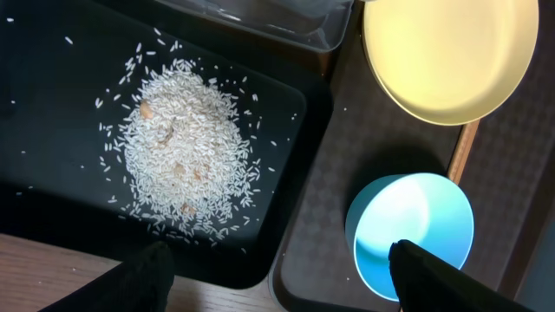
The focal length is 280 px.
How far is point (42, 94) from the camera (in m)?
0.22
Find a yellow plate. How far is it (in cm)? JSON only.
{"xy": [449, 47], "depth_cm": 27.9}
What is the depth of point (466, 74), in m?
0.29
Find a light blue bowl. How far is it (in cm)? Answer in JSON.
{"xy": [411, 207], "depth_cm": 29.6}
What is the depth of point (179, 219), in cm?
25.3
